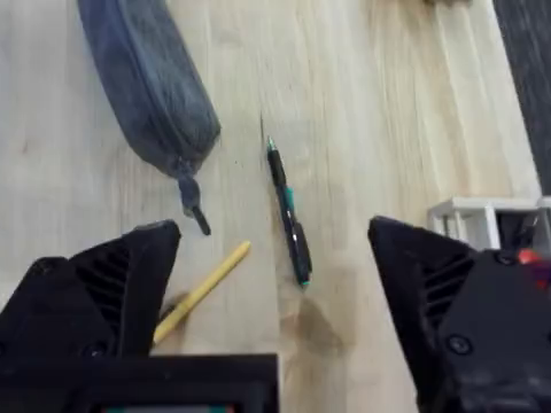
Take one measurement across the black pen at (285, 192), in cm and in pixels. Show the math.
Actual size ~ 13.9 cm
Edges: (273, 141), (306, 283)
Size in pixels = sqrt((306 - 273)**2 + (283 - 141)**2) = 146 px
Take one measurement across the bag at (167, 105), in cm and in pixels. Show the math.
Actual size ~ 8.0 cm
Edges: (121, 127), (205, 89)
Size in pixels = sqrt((205 - 121)**2 + (127 - 89)**2) = 92 px
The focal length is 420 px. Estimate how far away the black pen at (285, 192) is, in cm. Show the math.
Distance from the camera = focal length * actual size / size in pixels = 420 * 13.9 / 146 = 40.0 cm
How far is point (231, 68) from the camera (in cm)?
42.7
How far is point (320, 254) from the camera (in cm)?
39.5
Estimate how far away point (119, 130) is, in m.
0.384
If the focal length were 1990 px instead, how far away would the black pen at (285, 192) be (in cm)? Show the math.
Distance from the camera = focal length * actual size / size in pixels = 1990 * 13.9 / 146 = 189.5 cm
